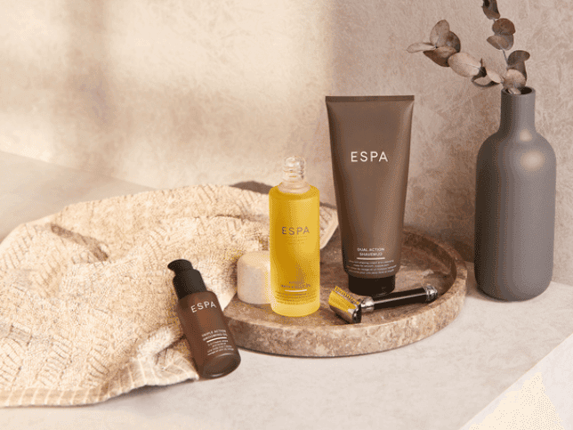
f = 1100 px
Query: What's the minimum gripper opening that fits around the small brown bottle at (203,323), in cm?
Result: 3.6 cm.
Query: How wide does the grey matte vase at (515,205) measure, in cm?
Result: 7.2 cm.
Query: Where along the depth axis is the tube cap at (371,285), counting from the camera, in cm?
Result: 106.5 cm.
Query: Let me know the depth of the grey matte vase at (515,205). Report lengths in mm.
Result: 1032 mm.
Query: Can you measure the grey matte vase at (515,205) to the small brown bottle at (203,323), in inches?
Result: 12.1 in.
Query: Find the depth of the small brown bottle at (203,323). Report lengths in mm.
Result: 957 mm.
